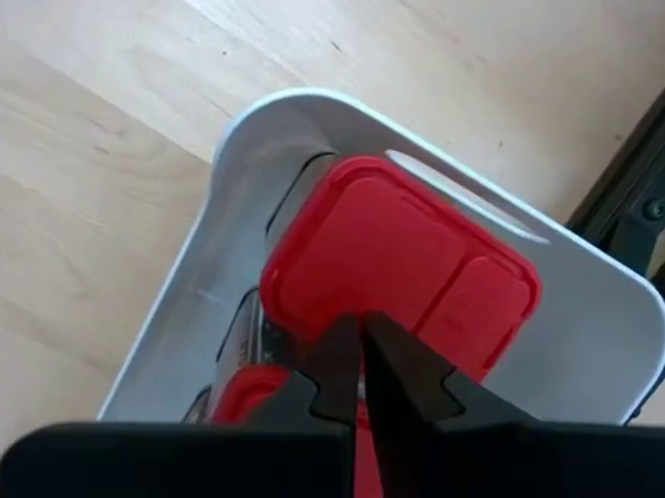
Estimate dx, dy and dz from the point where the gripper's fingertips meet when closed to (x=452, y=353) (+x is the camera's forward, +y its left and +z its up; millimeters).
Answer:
(6, -24, -8)

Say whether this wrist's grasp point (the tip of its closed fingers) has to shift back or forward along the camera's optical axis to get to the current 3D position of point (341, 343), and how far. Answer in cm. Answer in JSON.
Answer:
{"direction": "back", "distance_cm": 2.5}

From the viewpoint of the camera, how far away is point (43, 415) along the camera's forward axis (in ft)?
0.645

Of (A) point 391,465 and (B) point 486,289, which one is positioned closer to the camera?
(A) point 391,465

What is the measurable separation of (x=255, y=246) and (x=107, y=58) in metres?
0.093

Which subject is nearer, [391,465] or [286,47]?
[391,465]

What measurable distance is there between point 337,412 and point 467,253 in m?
0.064

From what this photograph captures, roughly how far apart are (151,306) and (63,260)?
41mm

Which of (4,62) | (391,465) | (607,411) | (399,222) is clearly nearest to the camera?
(391,465)

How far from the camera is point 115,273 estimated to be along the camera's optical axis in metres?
0.187

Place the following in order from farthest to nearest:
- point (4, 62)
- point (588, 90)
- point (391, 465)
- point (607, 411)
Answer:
1. point (588, 90)
2. point (4, 62)
3. point (607, 411)
4. point (391, 465)

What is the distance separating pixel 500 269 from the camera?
0.373 ft

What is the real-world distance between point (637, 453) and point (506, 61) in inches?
7.28

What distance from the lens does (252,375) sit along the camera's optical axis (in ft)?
0.379

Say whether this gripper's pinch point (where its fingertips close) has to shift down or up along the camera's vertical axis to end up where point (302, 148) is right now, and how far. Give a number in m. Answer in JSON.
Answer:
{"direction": "up", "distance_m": 0.059}

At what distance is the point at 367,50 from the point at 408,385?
150 mm

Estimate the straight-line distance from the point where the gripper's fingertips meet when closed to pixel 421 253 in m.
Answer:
0.023

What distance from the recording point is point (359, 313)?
104 millimetres

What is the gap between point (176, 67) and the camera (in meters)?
0.172

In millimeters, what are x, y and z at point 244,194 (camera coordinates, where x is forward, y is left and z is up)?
(183, 36, 22)

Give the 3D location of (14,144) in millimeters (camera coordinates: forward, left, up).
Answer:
(171, 126, 41)

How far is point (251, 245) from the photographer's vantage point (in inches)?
7.44

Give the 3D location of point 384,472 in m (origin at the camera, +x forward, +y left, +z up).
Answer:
(0.082, -0.010, -0.041)

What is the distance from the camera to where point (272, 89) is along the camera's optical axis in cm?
17.8

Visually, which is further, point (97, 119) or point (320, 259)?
point (97, 119)

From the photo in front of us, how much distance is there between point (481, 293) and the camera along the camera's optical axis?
0.114 meters

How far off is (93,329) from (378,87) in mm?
160
